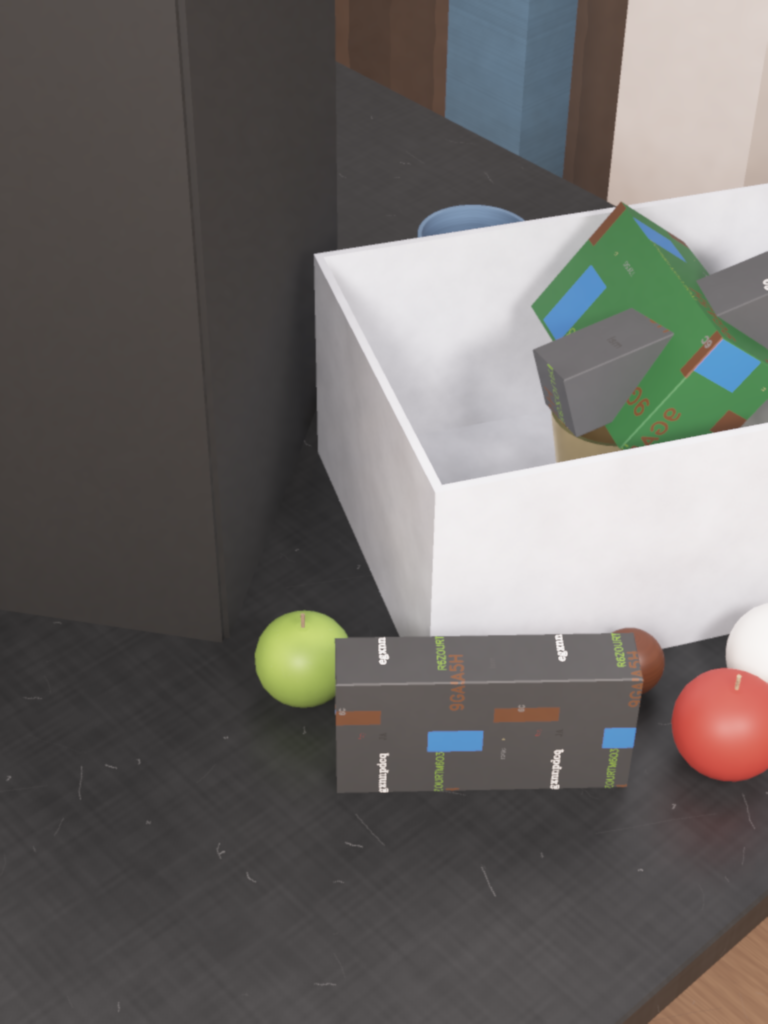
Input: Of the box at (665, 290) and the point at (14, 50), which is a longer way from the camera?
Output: the box at (665, 290)
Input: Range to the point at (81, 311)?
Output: 95.9 centimetres
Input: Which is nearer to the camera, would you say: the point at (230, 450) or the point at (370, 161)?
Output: the point at (230, 450)
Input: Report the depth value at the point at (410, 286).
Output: 118.5 centimetres
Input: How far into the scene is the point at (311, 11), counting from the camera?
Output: 110.4 centimetres
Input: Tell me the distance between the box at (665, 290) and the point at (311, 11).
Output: 29.0 centimetres
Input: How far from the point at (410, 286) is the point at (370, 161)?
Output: 43.9 centimetres
